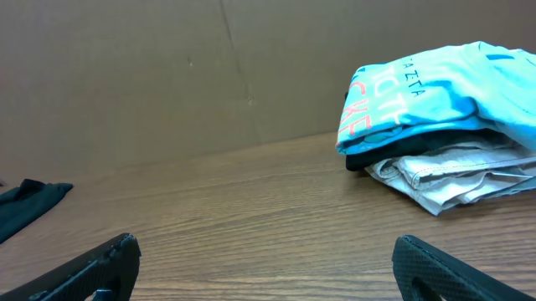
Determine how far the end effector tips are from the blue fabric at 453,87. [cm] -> 32.5cm.
